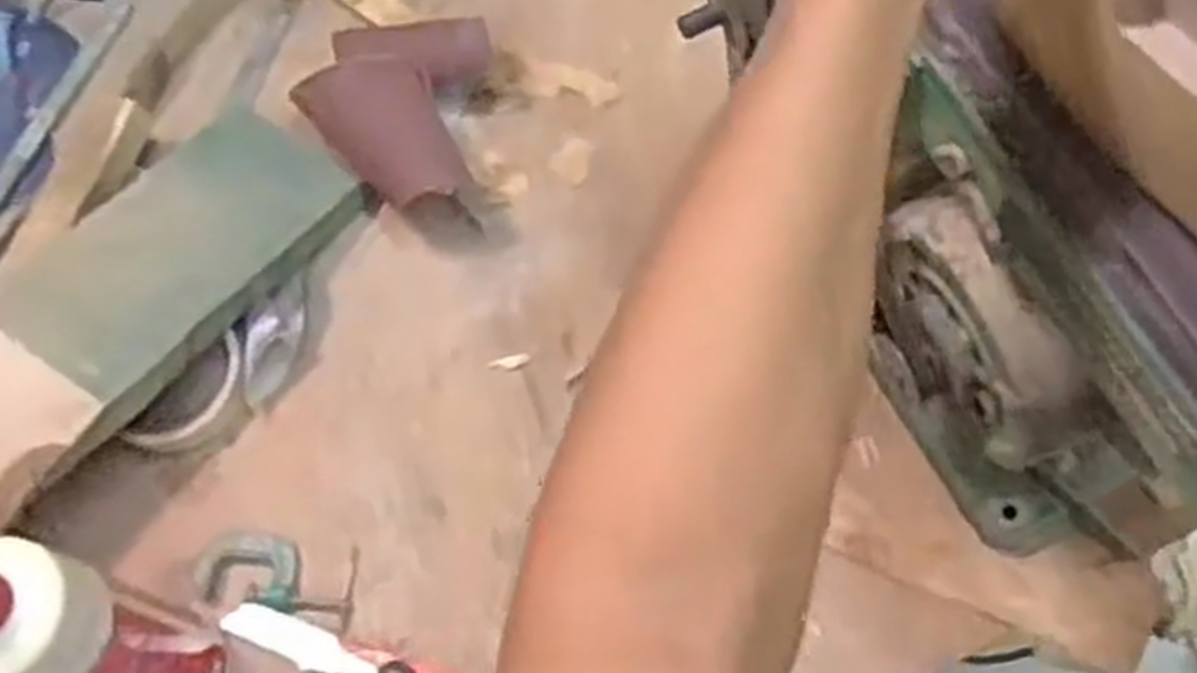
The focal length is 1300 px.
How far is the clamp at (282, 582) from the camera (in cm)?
74.0
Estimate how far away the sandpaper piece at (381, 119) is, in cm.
81.7
